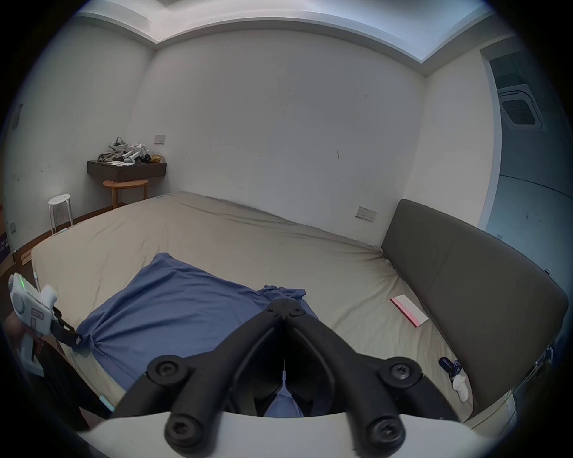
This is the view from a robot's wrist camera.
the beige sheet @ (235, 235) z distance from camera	36.9 inches
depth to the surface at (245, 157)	52.2 inches
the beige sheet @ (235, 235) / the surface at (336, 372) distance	37.1 inches
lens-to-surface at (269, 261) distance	31.2 inches
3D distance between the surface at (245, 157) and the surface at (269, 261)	38.0 inches
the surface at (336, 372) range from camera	1.8 inches
